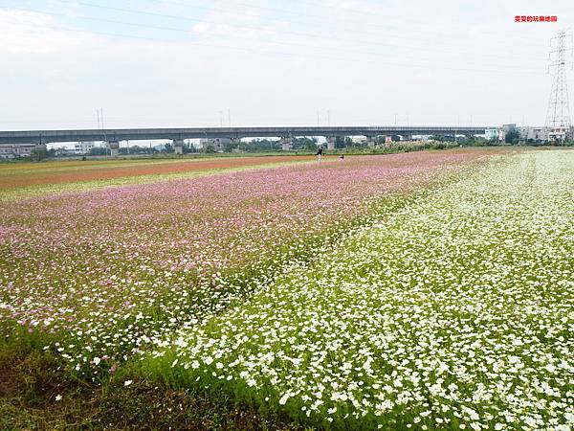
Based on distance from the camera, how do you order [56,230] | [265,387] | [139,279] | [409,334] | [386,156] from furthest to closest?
1. [386,156]
2. [56,230]
3. [139,279]
4. [409,334]
5. [265,387]

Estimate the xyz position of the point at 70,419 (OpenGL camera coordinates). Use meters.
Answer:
(-3.11, -2.92, -6.14)

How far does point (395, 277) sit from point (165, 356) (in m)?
5.84

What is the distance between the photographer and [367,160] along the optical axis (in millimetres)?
63219

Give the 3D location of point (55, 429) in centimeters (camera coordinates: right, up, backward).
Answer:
(-319, -294, -588)

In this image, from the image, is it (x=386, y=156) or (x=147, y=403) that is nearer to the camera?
(x=147, y=403)

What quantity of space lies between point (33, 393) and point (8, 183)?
148 feet

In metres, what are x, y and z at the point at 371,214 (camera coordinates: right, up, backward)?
(3.85, 0.07, -19.45)

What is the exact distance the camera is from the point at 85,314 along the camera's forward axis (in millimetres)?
9008

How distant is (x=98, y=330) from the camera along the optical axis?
833 centimetres

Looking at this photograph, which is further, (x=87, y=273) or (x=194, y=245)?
(x=194, y=245)

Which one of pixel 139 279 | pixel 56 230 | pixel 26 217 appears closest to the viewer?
pixel 139 279

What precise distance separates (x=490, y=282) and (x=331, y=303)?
389 centimetres

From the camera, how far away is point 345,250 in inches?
523

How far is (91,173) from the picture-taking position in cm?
5538

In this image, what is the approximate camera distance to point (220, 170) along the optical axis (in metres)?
52.8

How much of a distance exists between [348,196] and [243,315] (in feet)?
55.6

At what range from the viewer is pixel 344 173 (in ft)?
133

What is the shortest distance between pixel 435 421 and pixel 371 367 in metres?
1.33

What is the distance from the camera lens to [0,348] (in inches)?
318

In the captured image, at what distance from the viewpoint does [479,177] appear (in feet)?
111

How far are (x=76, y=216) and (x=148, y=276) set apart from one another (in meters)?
12.4

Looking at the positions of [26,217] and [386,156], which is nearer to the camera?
[26,217]
